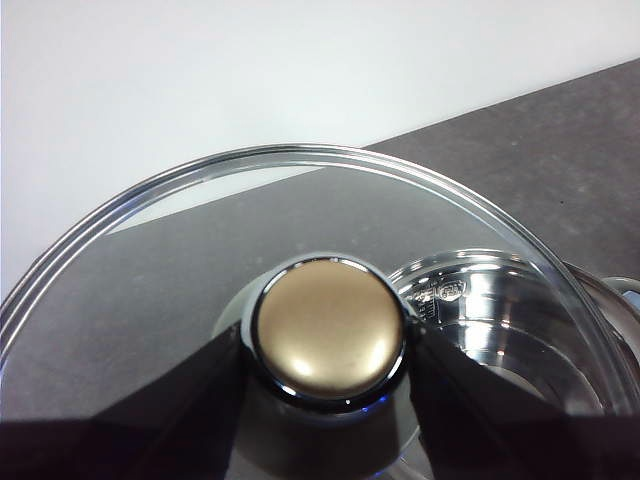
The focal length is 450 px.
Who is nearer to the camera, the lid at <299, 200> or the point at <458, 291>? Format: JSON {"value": "point at <458, 291>"}
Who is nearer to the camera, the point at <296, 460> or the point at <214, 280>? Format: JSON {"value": "point at <296, 460>"}
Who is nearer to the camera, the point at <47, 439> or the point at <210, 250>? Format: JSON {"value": "point at <47, 439>"}
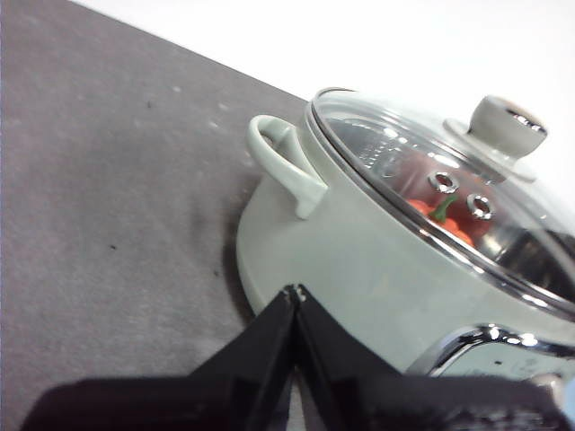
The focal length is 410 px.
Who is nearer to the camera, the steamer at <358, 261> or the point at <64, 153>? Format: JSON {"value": "steamer at <358, 261>"}
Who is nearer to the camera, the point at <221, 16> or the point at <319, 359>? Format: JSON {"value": "point at <319, 359>"}
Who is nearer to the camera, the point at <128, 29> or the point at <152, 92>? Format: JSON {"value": "point at <152, 92>"}
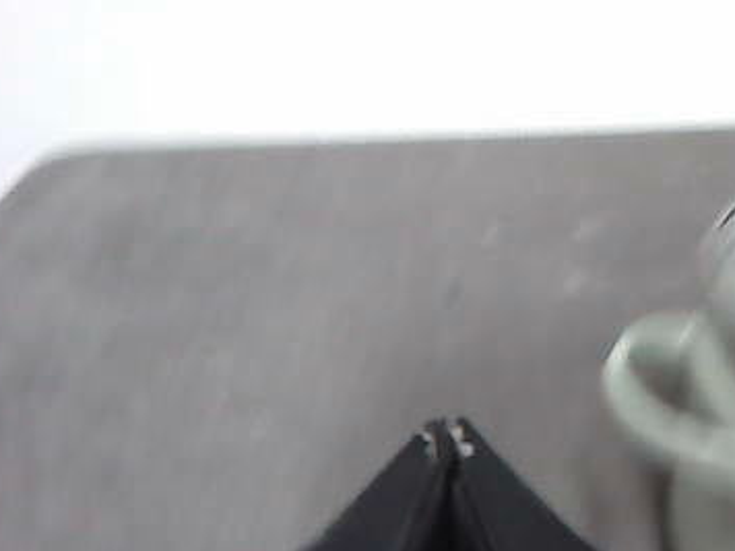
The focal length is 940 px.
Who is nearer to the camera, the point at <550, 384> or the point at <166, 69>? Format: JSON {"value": "point at <550, 384>"}
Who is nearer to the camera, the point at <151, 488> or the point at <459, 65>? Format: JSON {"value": "point at <151, 488>"}
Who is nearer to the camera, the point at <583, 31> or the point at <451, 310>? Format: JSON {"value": "point at <451, 310>"}
